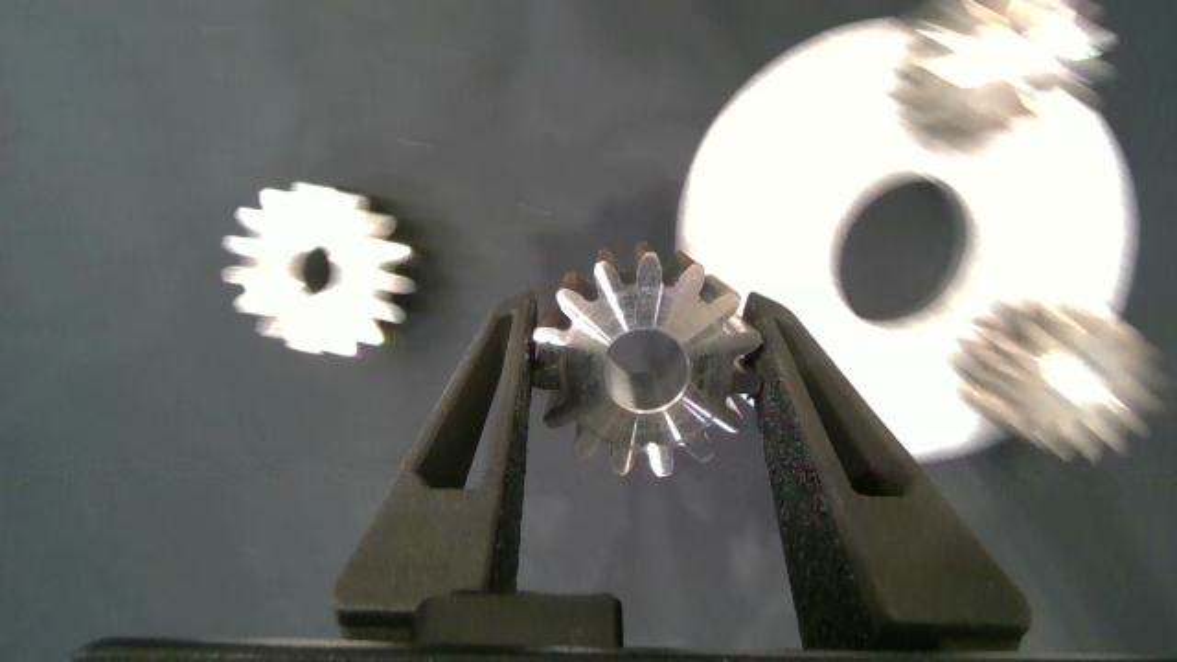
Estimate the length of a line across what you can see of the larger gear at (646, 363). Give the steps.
True size ~ 3.7 cm
Opposite edges: (534, 335), (733, 386)
Size in pixels = sqrt((733 - 534)**2 + (386 - 335)**2) = 205 px
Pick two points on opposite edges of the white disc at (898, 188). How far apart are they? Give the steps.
True size ~ 11.4 cm
Opposite edges: (764, 69), (1022, 299)
Size in pixels = sqrt((1022 - 764)**2 + (299 - 69)**2) = 346 px
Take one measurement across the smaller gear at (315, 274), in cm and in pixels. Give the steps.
True size ~ 4.8 cm
Opposite edges: (295, 347), (339, 192)
Size in pixels = sqrt((339 - 295)**2 + (347 - 192)**2) = 161 px
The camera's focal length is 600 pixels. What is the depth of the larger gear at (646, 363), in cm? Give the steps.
Distance = focal length * true size / size in pixels = 600 * 3.7 / 205 = 10.8 cm
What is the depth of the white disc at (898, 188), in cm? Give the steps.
Distance = focal length * true size / size in pixels = 600 * 11.4 / 346 = 19.8 cm
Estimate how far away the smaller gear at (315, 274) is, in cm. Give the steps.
Distance = focal length * true size / size in pixels = 600 * 4.8 / 161 = 17.9 cm
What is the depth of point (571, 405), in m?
0.111
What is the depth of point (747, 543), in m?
0.216
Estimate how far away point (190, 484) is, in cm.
21.4
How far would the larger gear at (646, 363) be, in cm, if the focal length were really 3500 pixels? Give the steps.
Distance = focal length * true size / size in pixels = 3500 * 3.7 / 205 = 63.2 cm
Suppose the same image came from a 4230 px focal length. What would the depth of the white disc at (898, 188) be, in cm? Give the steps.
Distance = focal length * true size / size in pixels = 4230 * 11.4 / 346 = 139.4 cm
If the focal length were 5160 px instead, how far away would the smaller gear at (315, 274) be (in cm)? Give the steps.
Distance = focal length * true size / size in pixels = 5160 * 4.8 / 161 = 153.8 cm
